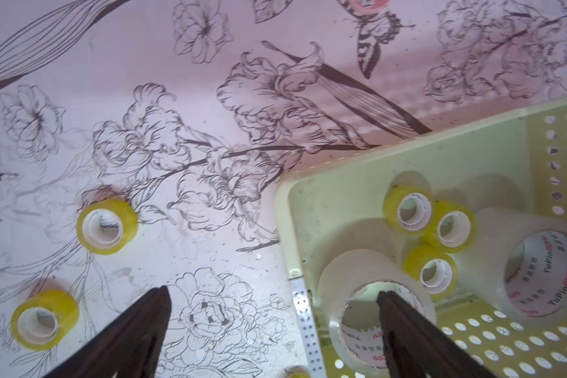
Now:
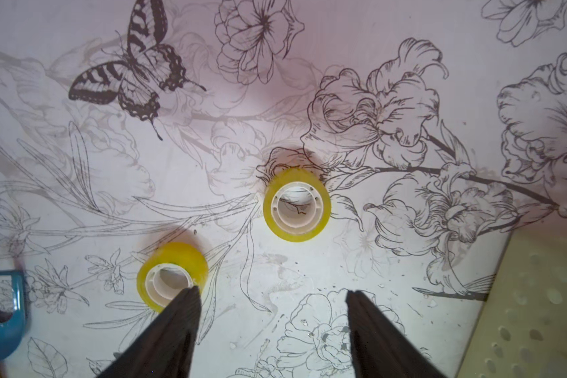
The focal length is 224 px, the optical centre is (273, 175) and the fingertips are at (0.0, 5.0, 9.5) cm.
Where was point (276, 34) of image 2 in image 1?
[48, 121]
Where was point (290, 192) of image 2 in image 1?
[108, 219]
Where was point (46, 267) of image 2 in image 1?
out of view
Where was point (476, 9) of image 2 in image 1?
[170, 52]
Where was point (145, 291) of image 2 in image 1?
[22, 338]
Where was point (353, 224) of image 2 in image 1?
[166, 222]
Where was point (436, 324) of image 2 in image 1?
[270, 271]
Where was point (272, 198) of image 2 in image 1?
[82, 229]
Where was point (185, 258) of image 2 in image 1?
[44, 299]
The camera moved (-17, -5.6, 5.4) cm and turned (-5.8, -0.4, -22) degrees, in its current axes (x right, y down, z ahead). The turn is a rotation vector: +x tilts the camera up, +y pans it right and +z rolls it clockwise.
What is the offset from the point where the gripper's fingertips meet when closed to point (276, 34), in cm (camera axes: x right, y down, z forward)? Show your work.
Same point in image 1: (48, 121)
Lens distortion: small
With the camera's turn undone = (48, 121) rotated by (5.8, 0.4, 22) degrees = (82, 12)
Parallax in x = 82 - 276 = -194 px
Pixels from centre = 82 - 273 = -191 px
Depth = (focal length * move right - pixels from centre * move ahead) / parallax = (224 * (-17) - (-191) * 5.4) / (-194) = (-3808 - (-1031.4)) / (-194) = -2776.6 / (-194) = 14.3 cm
Right of the camera ~ 0.2 cm
Down from the camera ~ -8.4 cm
From the fingertips = (right, down, depth) - fingertips = (0.2, -8.4, 14.3) - (0.0, 5.0, 9.5) = (0.2, -13.4, 4.8) cm
Is that point where the fingertips would close? no
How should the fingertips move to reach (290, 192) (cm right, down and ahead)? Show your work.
Same point in image 1: (108, 219)
Lens distortion: small
With the camera's turn undone = (108, 219) rotated by (5.8, 0.4, 22) degrees = (110, 132)
Parallax in x = 110 - 290 = -180 px
Pixels from centre = 110 - 273 = -163 px
Depth = (focal length * move right - pixels from centre * move ahead) / parallax = (224 * (-17) - (-163) * 5.4) / (-180) = (-3808 - (-880.2)) / (-180) = -2927.8 / (-180) = 16.3 cm
Right of the camera = (x - centre x) * depth / focal length = (290 - 273) * 16.3 / 224 = 1.2 cm
Down from the camera = (y - centre y) * depth / focal length = (192 - 175) * 16.3 / 224 = 1.2 cm
From the fingertips = (right, down, depth) - fingertips = (1.2, 1.2, 16.3) - (0.0, 5.0, 9.5) = (1.2, -3.8, 6.8) cm
Is that point where the fingertips would close? no
